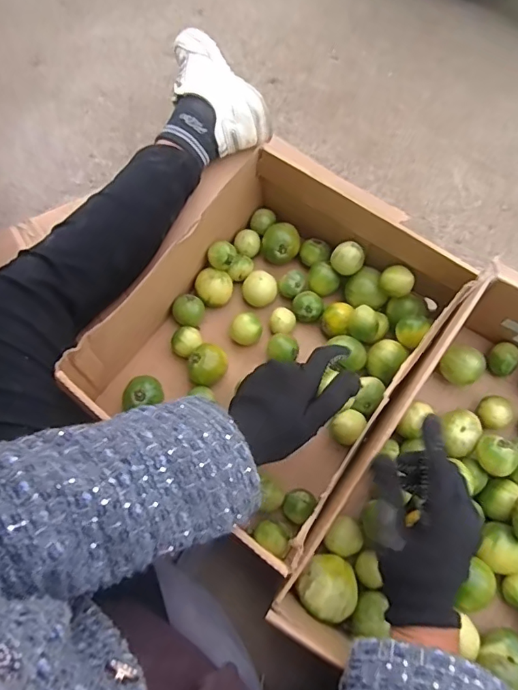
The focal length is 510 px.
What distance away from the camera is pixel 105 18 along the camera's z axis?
90.7 centimetres

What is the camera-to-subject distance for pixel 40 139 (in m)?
0.798

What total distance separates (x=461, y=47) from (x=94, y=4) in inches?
25.93

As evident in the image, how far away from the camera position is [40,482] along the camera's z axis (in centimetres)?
32.2

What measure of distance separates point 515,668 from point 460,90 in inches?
32.25

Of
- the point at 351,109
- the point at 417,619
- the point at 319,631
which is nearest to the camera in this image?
the point at 417,619

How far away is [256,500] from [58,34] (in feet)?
2.961

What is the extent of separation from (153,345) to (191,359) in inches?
2.64

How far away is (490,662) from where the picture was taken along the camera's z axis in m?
0.436

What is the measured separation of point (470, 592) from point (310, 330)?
1.003 ft

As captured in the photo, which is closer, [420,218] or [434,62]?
[420,218]

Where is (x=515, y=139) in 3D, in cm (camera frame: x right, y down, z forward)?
(40.8, -32.6, 80.4)

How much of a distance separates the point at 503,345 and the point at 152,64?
0.726 meters

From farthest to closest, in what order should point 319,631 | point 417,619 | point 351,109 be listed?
point 351,109, point 319,631, point 417,619

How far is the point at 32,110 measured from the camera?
82.5cm

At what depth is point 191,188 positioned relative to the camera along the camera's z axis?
2.135 feet

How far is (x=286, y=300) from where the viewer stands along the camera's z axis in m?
0.601

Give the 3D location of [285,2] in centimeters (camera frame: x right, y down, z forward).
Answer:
(4.8, -61.7, 91.1)

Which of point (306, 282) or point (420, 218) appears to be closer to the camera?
point (306, 282)

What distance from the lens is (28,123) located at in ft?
2.660

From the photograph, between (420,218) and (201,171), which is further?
(420,218)

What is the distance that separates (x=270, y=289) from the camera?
58.4 cm

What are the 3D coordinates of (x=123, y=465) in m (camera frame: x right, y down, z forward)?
(-0.095, 0.085, 0.356)
